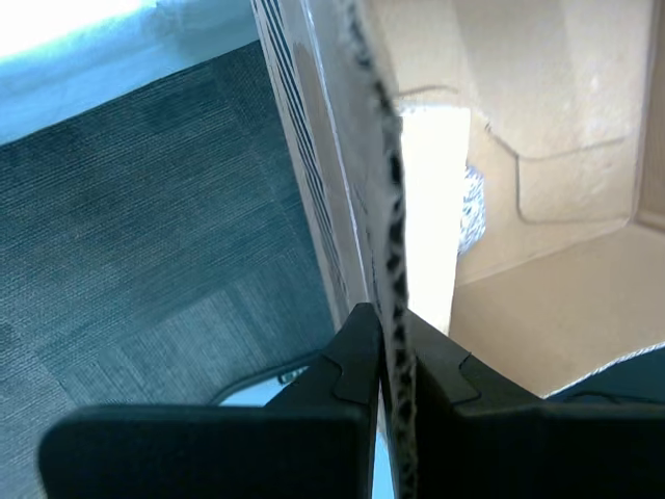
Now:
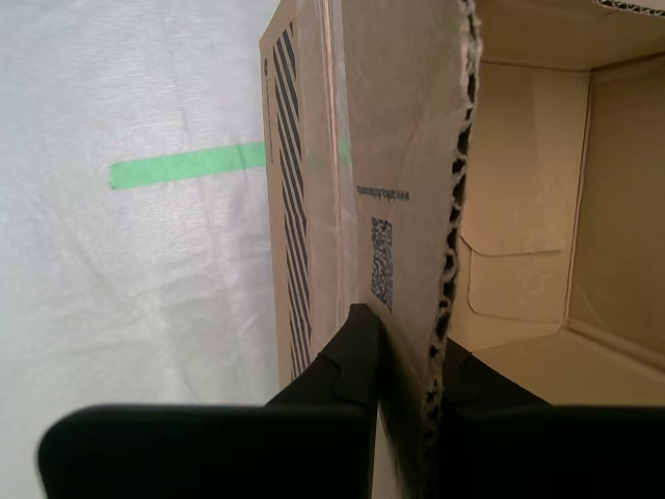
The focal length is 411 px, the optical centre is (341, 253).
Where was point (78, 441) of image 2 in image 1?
on the gripper
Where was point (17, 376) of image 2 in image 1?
out of view
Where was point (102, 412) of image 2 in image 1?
on the gripper
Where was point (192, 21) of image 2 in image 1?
out of view
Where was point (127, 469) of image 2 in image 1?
on the gripper
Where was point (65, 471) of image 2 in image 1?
on the gripper
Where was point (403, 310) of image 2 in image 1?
on the gripper
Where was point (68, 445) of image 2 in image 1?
on the gripper
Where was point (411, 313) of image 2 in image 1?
on the gripper
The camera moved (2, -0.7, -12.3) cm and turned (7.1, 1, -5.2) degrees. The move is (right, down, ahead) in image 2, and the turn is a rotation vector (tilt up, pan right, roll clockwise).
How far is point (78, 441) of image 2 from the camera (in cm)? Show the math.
Same point in image 1: it moves with the camera, so can't triangulate
Estimated depth ≈ 3.5 cm
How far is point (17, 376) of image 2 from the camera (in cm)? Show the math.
Same point in image 1: out of view, so can't triangulate
Estimated depth ≈ 24.6 cm
